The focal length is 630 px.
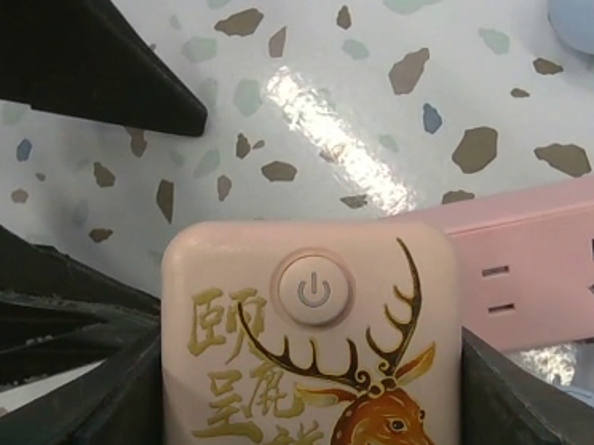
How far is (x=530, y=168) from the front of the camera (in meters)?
0.222

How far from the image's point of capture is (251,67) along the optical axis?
10.21 inches

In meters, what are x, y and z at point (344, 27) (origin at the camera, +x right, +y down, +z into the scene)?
(0.019, -0.077, 0.253)

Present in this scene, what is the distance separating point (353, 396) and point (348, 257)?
0.99 inches

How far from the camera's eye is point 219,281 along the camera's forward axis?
0.372ft

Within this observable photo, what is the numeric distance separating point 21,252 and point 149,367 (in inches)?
2.08

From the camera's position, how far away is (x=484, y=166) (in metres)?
0.226

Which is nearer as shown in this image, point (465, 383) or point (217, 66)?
point (465, 383)

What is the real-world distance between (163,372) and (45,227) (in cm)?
17.3

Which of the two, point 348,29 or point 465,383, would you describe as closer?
point 465,383

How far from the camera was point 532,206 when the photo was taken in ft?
0.585

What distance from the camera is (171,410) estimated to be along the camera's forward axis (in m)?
0.112

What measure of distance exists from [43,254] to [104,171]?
11.7 centimetres

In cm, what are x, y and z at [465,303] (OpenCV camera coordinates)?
(5.0, 2.4, 18.2)

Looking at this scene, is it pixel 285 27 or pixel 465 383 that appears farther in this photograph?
pixel 285 27

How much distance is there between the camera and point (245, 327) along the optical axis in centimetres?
11.2

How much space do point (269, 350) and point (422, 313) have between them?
0.094 ft

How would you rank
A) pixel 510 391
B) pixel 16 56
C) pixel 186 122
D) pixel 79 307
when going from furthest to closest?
pixel 186 122 → pixel 16 56 → pixel 79 307 → pixel 510 391

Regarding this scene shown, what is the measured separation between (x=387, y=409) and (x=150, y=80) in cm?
16.2

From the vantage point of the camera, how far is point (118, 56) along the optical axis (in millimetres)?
222

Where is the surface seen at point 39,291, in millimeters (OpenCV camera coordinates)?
(-60, 16, 148)

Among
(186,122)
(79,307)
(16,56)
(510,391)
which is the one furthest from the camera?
(186,122)

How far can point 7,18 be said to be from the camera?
208 millimetres
